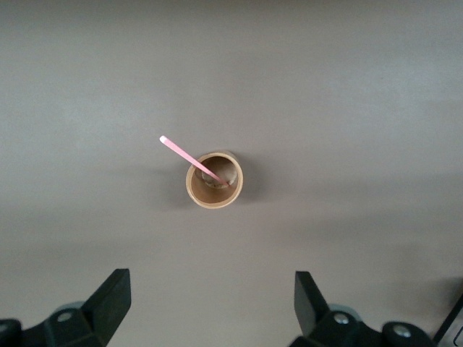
> What up/down adjustment of the end effector, in its own frame, centers it on the pale-pink chopstick at (x=192, y=160)?
A. up 53 mm B. down 53 mm
A
> How far do the fingertips need to slide left or right to match up with the tan cup at (x=206, y=191)?
A. right 31 mm B. left 31 mm
B
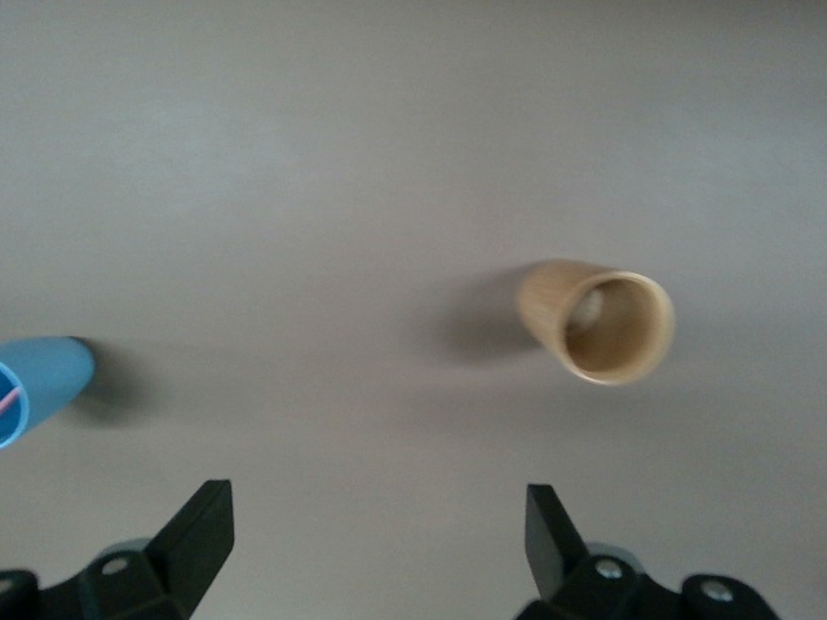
> What up/down adjustment of the end effector, in its own frame, centers it on the tan cup at (x=604, y=319)?
A. down 21 mm B. up 21 mm
B
> How far do the fingertips need to slide left or right to match up with the blue cup at (x=47, y=368)?
A. right 288 mm B. left 288 mm
B
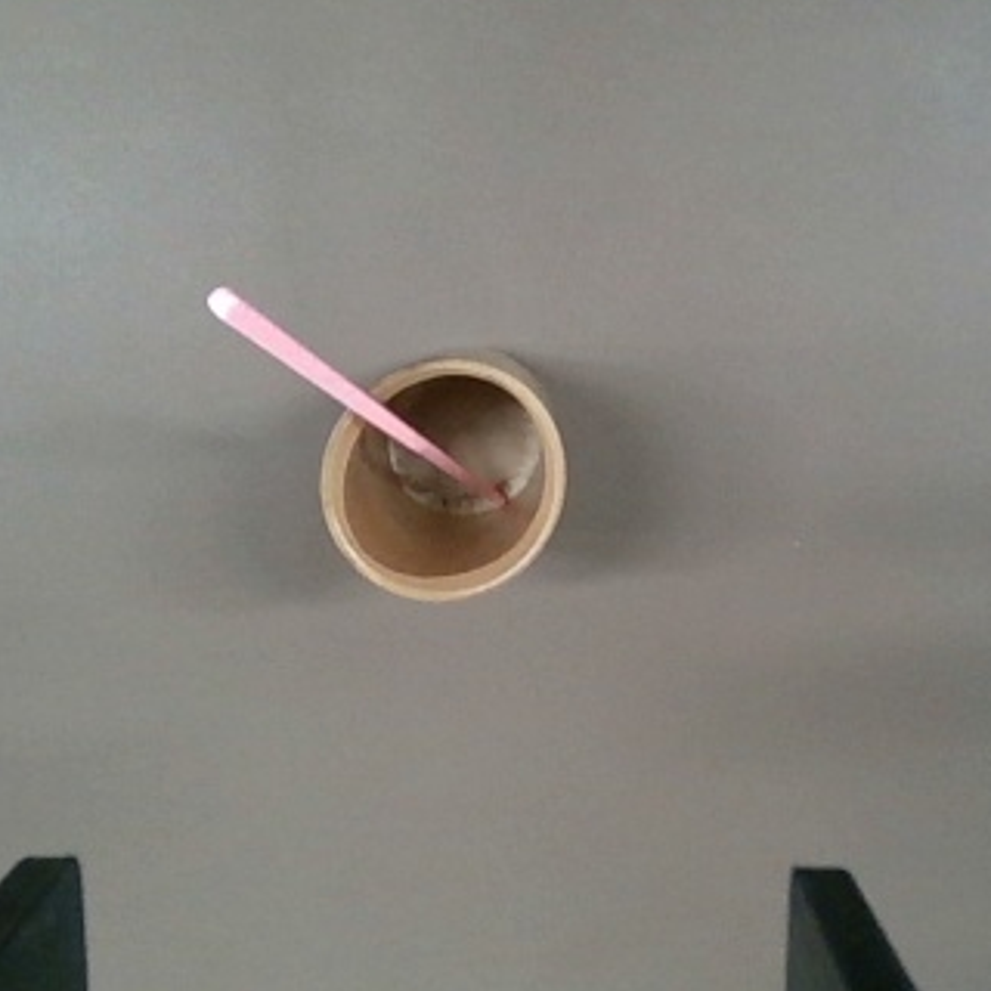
> What up/down adjustment of the end effector, in its own frame, centers it on the pale-pink chopstick at (x=320, y=370)?
A. down 61 mm B. up 61 mm
B
> How far do the fingertips need to slide left or right to match up with the tan cup at (x=410, y=528)?
A. right 31 mm B. left 31 mm
B
